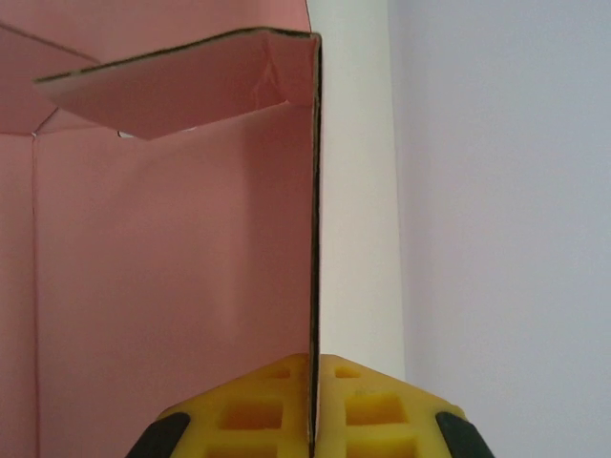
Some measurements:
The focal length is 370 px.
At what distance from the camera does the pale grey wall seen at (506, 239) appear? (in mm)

466 millimeters

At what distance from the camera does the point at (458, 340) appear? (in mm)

508 millimeters

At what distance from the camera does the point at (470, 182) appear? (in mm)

481 millimeters

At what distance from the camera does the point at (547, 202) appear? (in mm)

439 millimeters

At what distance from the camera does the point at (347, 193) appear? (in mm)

343 millimeters

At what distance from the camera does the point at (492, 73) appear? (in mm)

455 millimeters

